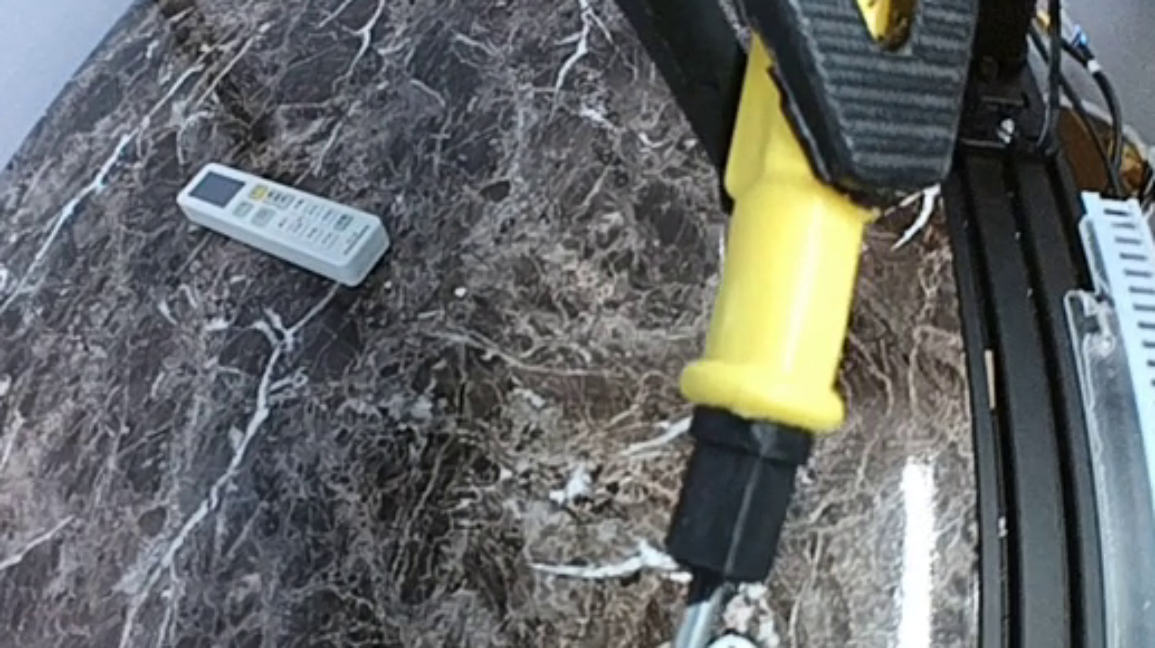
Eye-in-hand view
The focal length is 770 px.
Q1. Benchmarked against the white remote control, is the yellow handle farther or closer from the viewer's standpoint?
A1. closer

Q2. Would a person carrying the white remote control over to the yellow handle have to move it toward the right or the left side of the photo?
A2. right

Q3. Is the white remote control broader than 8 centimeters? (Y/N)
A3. N

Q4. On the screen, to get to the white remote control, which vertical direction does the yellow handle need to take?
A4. up

